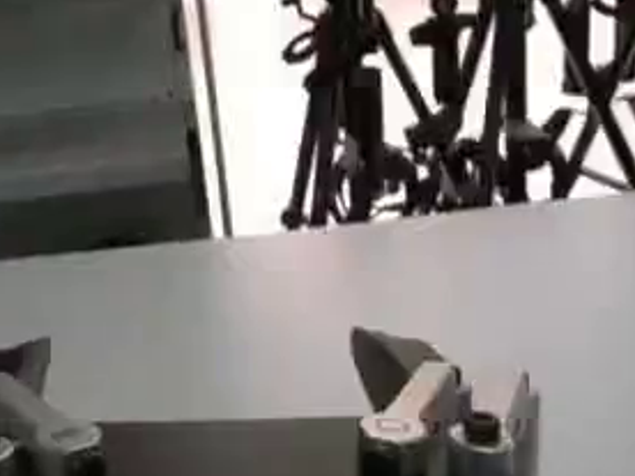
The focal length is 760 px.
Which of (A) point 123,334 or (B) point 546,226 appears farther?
(B) point 546,226

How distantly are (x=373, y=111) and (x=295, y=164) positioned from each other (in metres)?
0.452

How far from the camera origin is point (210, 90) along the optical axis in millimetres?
1393

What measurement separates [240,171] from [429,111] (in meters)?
0.415

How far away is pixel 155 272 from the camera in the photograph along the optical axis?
1.822 ft

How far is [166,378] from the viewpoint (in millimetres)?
424

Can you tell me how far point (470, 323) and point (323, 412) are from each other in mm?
119

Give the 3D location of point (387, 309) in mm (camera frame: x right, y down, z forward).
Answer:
(40, 43, 486)

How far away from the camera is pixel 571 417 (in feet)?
1.246

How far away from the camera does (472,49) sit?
123.2cm

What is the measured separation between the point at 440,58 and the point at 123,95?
57.6 centimetres

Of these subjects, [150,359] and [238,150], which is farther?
[238,150]

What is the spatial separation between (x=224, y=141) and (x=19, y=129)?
0.390 meters

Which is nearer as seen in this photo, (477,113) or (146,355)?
(146,355)

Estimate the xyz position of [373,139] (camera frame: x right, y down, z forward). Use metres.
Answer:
(0.075, -0.141, 1.104)

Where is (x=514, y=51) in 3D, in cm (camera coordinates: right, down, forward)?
(29.6, -28.8, 122.3)

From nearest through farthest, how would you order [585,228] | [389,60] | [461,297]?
[461,297] → [585,228] → [389,60]

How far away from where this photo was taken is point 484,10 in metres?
1.186

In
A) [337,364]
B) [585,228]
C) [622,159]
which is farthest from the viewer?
[622,159]

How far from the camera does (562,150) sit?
1.412 m

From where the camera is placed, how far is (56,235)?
1.417m

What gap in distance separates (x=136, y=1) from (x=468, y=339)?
107.2cm

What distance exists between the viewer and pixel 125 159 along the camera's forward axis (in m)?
1.070
